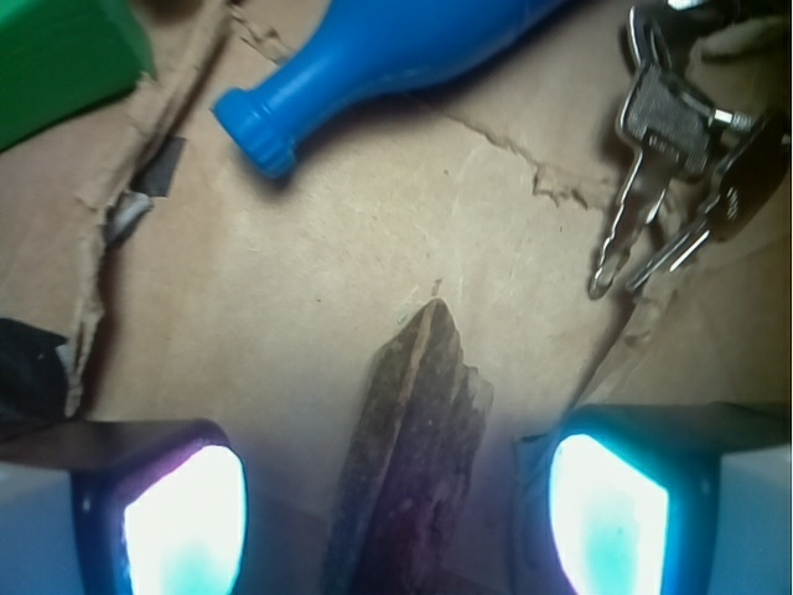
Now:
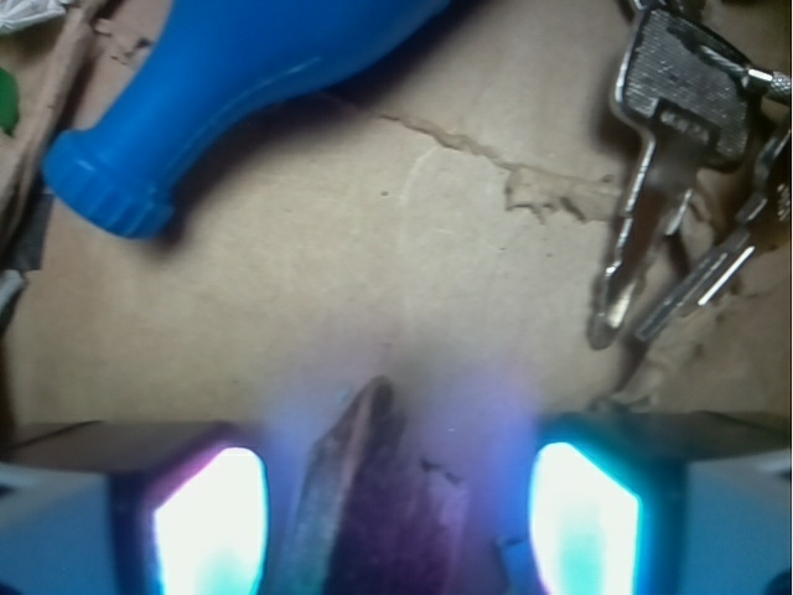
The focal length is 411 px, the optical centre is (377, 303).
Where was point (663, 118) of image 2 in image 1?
[650, 141]
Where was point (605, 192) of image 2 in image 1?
[603, 189]
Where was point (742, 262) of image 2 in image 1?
[701, 242]
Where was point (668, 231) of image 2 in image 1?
[647, 219]
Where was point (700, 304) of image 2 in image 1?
[671, 269]
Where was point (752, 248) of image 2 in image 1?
[708, 232]
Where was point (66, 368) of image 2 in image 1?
[178, 277]
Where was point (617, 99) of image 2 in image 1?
[620, 124]
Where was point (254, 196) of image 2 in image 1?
[348, 162]
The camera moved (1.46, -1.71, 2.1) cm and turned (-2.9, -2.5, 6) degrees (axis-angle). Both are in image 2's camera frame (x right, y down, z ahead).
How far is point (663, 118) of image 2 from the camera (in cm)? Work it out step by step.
Same point in image 1: (650, 141)
Lens distortion: too large to triangulate
Depth ~ 5.8 cm
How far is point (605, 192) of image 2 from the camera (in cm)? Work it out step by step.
Same point in image 1: (603, 189)
Lens distortion: small
Corrected for the turn = (603, 189) rotated by (2.9, 2.5, -6) degrees = (616, 138)
Disparity in y = 138 - 192 = -54 px
Pixels from centre = 138 - 303 = -165 px
Depth = (focal length * move down - pixels from centre * move ahead) / disparity = (411 * (-1.71) - (-165) * 2.1) / (-54) = (-702.81 - (-346.5)) / (-54) = -356.31 / (-54) = 6.6 cm
